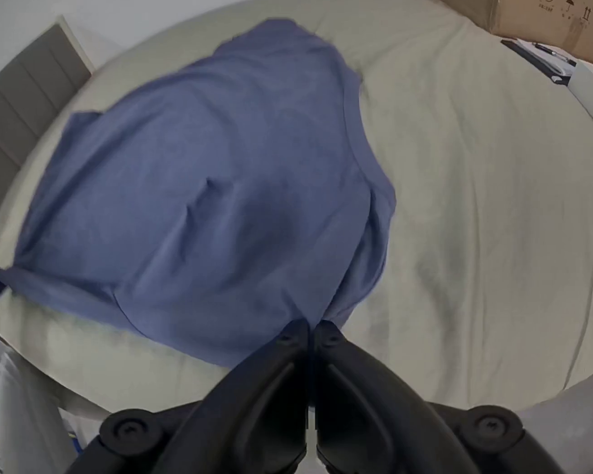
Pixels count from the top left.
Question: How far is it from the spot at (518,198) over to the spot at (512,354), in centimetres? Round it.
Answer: 14

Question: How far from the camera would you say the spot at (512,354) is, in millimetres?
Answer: 129

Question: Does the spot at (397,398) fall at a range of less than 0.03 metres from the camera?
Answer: No

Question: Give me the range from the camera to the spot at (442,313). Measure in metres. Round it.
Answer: 0.16

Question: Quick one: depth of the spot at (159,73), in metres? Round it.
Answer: 0.45

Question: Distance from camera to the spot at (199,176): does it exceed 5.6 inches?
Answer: Yes

